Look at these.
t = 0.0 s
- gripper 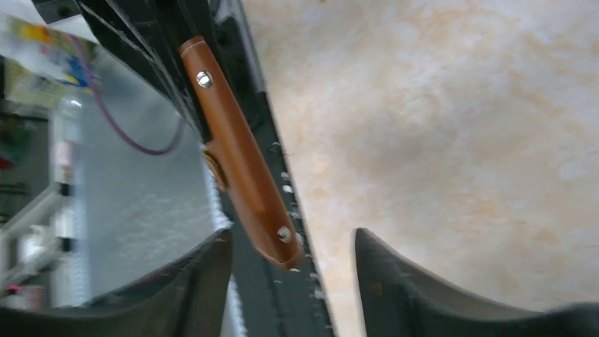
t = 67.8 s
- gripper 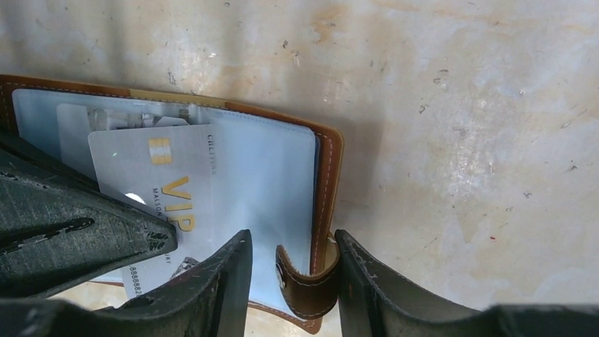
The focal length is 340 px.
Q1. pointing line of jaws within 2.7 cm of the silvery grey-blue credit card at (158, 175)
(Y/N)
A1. N

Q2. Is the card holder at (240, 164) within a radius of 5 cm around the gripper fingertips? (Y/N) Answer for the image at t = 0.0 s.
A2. Y

